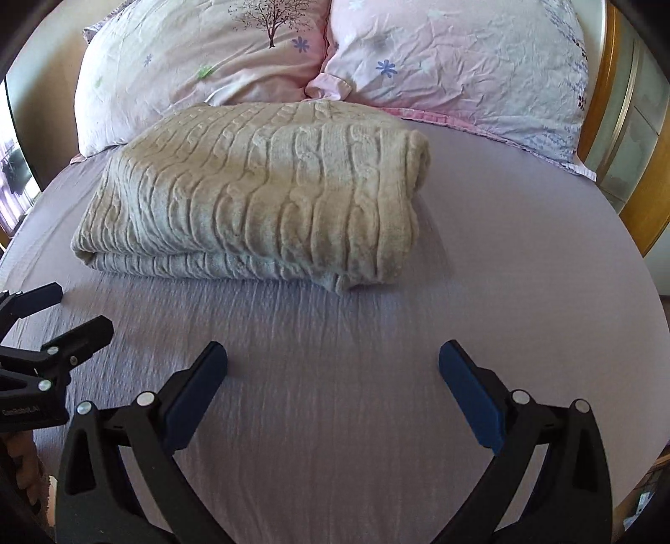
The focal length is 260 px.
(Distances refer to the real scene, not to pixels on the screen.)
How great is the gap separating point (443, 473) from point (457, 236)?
142 mm

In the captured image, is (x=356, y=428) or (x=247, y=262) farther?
(x=247, y=262)

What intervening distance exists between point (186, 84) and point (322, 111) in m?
0.25

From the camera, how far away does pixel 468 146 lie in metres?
0.25

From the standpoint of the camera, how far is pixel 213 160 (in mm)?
110

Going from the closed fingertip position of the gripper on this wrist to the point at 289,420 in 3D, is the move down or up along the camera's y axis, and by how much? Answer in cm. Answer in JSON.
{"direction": "down", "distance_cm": 2.6}

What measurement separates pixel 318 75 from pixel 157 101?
23.6 centimetres

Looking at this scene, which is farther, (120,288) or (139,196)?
(120,288)

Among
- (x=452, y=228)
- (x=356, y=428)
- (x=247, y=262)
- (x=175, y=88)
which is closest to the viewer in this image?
(x=356, y=428)

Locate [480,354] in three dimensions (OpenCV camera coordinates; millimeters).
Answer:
(74, 41, 111)

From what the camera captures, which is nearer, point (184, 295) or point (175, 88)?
point (184, 295)

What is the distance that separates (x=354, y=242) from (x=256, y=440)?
0.09 m

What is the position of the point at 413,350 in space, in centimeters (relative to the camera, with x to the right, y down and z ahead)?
(3.7, 3.6, 11.4)

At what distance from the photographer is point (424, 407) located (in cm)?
9.8

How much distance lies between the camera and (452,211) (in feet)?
0.57

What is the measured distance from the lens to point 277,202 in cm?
9.4

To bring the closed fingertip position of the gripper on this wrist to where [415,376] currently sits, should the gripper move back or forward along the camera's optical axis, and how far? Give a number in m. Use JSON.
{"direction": "back", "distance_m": 0.022}

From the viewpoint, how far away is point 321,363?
0.11 meters

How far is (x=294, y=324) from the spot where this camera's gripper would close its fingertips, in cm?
2.5

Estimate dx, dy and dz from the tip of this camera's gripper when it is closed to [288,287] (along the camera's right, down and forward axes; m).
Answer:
(-0.025, -0.030, 0.004)

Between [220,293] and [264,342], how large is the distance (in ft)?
0.13

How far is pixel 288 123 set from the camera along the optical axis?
0.424ft

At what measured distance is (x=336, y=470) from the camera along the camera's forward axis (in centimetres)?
8.3

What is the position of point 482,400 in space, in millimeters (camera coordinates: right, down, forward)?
(50, 43, 68)

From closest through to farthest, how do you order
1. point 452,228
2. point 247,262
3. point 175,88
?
point 247,262, point 452,228, point 175,88

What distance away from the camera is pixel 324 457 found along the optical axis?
3.39 inches

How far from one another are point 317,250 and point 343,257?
0.033 ft
